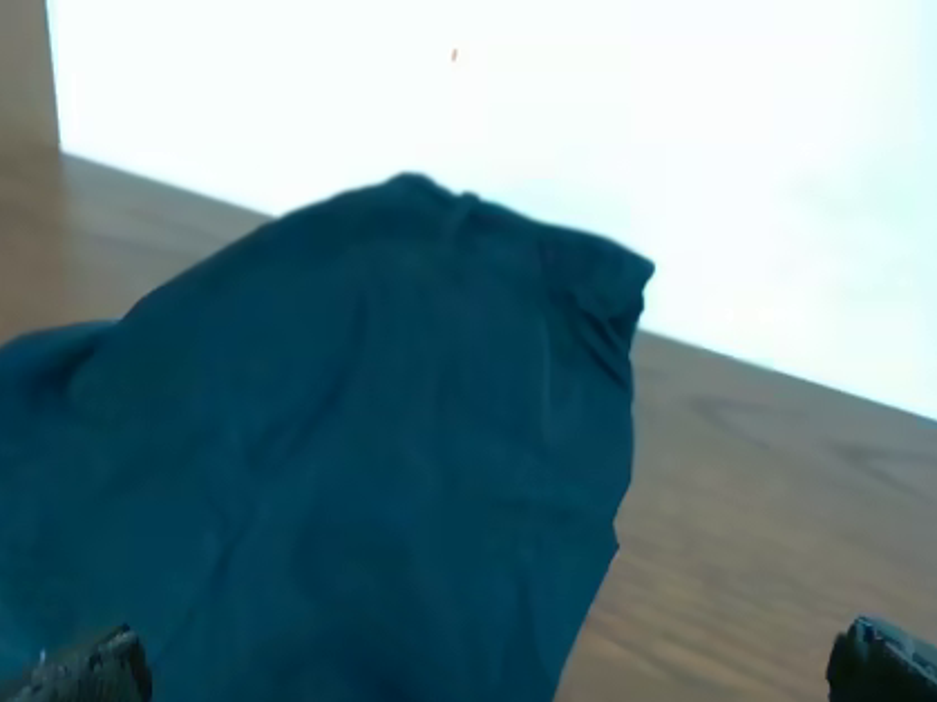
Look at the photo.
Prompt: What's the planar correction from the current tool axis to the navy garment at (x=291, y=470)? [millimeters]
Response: Left by 82 millimeters, down by 83 millimeters.

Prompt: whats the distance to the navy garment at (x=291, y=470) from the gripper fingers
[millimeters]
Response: 218 millimeters.

